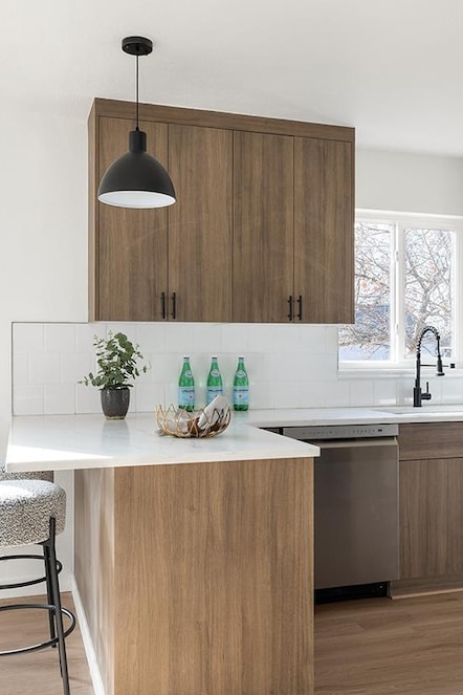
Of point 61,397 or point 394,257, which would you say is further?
point 394,257

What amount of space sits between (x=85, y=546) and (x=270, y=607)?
109 centimetres

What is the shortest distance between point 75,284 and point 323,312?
1.34 m

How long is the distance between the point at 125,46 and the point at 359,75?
1.08 metres

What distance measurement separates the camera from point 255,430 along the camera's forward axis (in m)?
2.85

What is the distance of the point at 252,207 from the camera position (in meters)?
3.67

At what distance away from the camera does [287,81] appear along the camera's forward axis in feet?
10.7

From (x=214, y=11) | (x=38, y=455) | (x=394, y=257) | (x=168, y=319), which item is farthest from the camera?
(x=394, y=257)

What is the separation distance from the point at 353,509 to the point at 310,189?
170 cm

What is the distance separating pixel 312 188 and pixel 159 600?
7.80 ft

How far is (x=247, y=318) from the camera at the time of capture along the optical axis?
144 inches

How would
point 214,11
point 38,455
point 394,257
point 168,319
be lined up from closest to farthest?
point 38,455
point 214,11
point 168,319
point 394,257

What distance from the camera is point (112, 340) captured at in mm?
3707

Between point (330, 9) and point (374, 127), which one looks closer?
point (330, 9)

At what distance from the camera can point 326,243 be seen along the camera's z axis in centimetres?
382

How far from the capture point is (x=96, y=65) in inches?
120

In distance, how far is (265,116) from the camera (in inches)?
146

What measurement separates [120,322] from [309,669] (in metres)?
1.91

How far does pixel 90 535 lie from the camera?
287 centimetres

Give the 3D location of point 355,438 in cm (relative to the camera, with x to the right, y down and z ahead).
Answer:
(63, 47, 356)

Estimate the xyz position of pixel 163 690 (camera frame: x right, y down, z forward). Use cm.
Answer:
(-22, 110, 222)

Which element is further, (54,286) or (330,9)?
(54,286)

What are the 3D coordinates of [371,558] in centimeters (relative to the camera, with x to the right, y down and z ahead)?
(71, 107, 354)
